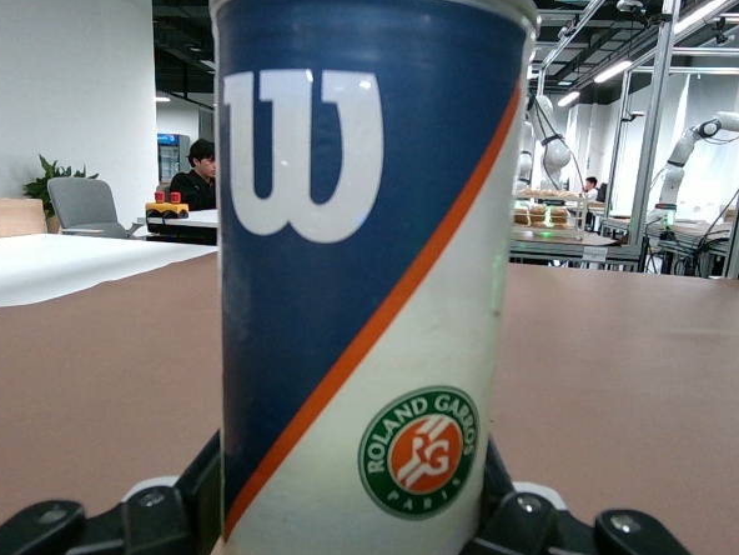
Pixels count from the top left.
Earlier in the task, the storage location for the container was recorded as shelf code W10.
**Question:** Tell me which of point [551, 216] and the upright can at [370, 278] sits nearer to the lens. Tell me briefly.
**Answer:** That would be the upright can at [370, 278].

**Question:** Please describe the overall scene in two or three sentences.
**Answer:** A blue and white cylindrical can with an orange diagonal stripe stands upright between the black jaws of a gripper, above a brown surface. Behind it is an indoor workspace with a grey chair, a green plant and a dark-haired person on the left. White robotic arms and metal framing are visible on the right.

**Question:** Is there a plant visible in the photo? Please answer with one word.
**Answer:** Yes

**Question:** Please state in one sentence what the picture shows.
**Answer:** The picture shows a close view of an upright cylindrical container held at a gripper, with a workspace containing robotic arms in the background.

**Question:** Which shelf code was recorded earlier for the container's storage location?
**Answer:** The recorded shelf code was W10.

**Question:** What is the distance between the upright can at [370, 278] and point [551, 216], measured point to point? Tell me briefly.
**Answer:** It's about 198.8 centimeters.

**Question:** Please report the distance between the lens and point [366, 389]. Tell me briefly.
**Answer:** 9.4 centimeters, roughly.

